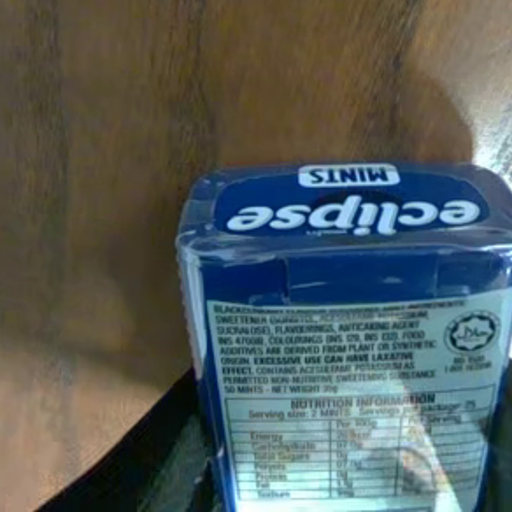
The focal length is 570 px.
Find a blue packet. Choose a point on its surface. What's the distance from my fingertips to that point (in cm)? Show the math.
Where the fingertips would meet: pixel (340, 402), depth ≈ 9.5 cm
Blue packet: pixel (353, 260), depth ≈ 6.2 cm
Forward = object depth - fingertip depth = 6.2 - 9.5 = -3.3 cm
Right of the fingertips ≈ 0.1 cm
Down from the fingertips ≈ -2.8 cm
Straight-line distance = √(forward² + right² + down²) = √((-3.3)² + 0.1² + (-2.8)²) = 4.3 cm
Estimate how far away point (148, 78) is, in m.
0.07
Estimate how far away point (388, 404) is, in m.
0.07
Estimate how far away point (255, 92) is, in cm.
7.4
